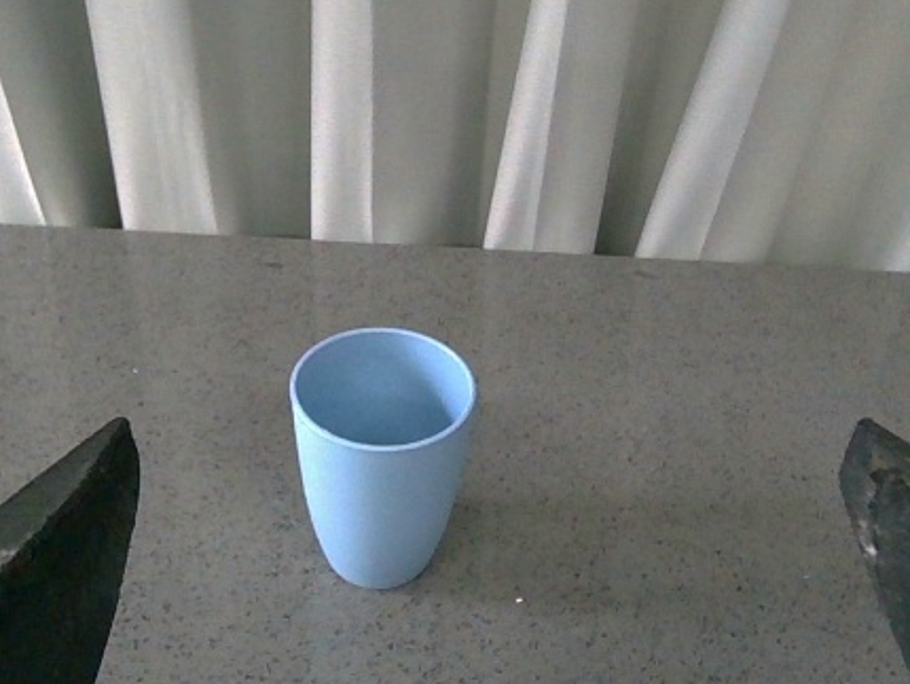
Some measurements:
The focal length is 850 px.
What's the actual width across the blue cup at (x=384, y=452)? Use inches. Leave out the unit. 2.7
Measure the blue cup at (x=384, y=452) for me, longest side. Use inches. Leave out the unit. 4.7
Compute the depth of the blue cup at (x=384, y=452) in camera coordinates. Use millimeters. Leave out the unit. 327
